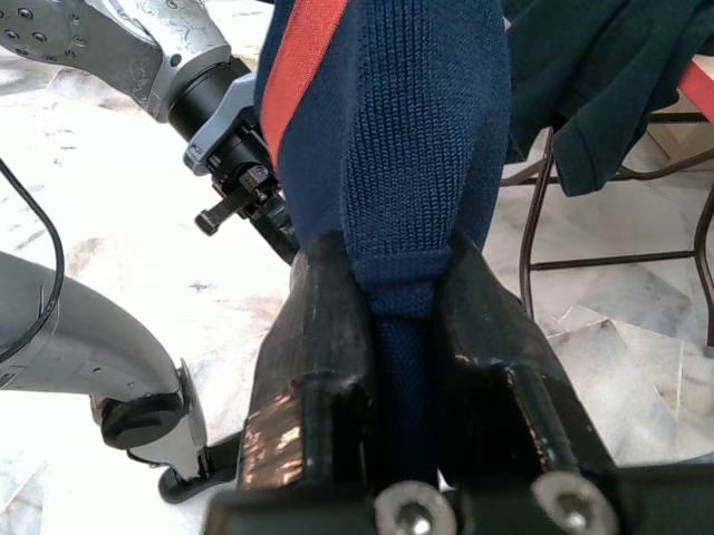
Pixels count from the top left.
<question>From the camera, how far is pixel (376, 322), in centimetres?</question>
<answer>6.9 centimetres</answer>
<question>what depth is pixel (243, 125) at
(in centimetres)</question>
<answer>23.4 centimetres</answer>
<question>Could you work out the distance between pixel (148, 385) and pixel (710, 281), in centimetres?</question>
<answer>110.7 centimetres</answer>
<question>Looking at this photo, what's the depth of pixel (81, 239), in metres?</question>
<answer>1.007 metres</answer>
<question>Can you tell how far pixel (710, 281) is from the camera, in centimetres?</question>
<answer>96.9 centimetres</answer>
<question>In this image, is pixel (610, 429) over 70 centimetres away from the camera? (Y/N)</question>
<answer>Y</answer>
